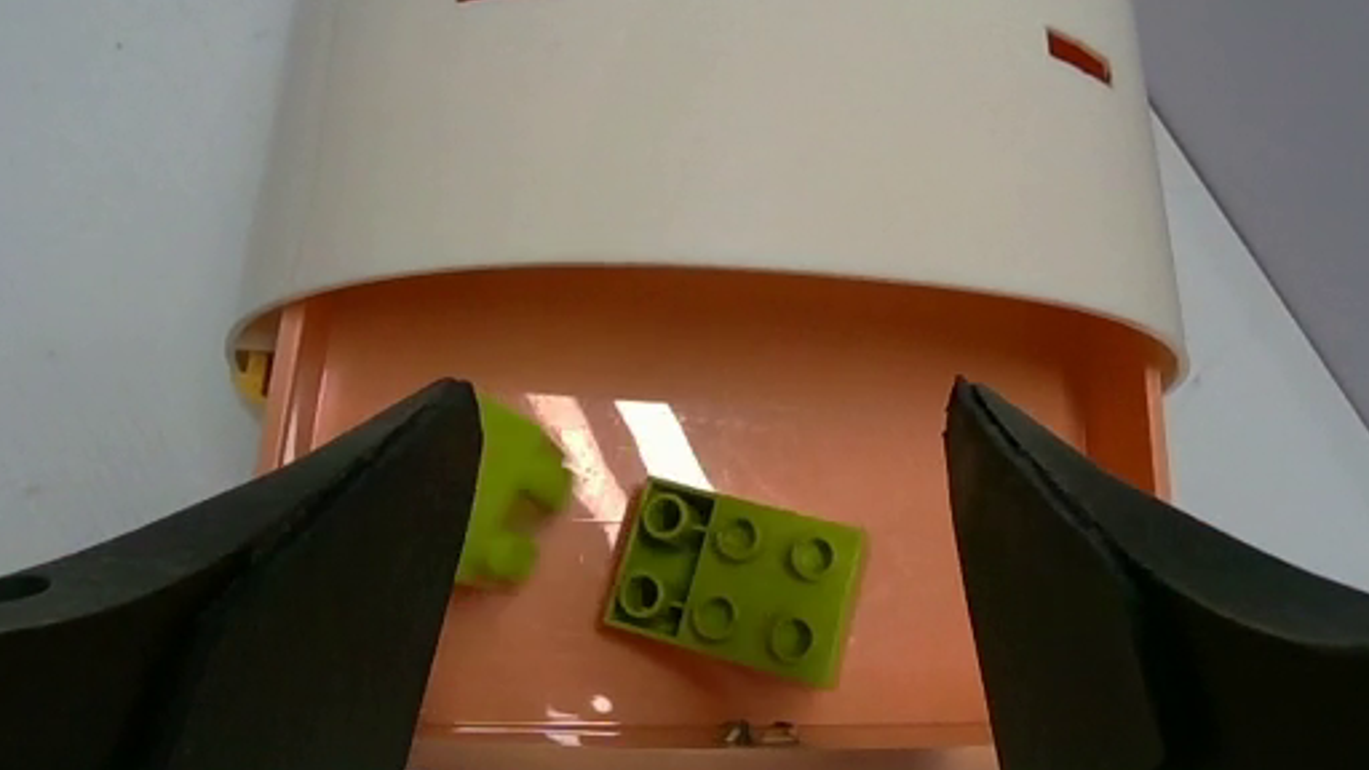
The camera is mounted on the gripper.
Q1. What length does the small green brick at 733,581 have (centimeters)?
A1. 4.7 centimeters

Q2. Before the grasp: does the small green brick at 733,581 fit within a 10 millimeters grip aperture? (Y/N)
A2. N

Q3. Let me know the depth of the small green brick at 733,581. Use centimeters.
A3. 20.9 centimeters

